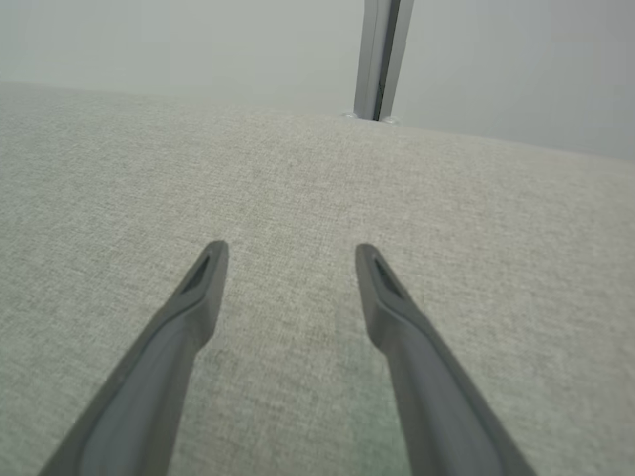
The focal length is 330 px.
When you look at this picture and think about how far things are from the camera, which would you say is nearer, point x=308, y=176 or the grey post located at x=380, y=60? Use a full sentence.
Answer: Looking at point x=308, y=176 and the grey post located at x=380, y=60, what sits nearer the lens is point x=308, y=176.
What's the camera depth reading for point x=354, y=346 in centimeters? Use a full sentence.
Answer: The estimated depth of point x=354, y=346 from the camera is 11.4 centimetres.
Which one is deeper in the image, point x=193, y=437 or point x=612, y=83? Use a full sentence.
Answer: Between point x=193, y=437 and point x=612, y=83, the one that lies farther from the camera is point x=612, y=83.
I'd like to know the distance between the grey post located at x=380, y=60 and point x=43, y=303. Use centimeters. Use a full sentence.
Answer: Point x=43, y=303 lies at a distance from the grey post located at x=380, y=60 of about 53.4 centimetres.
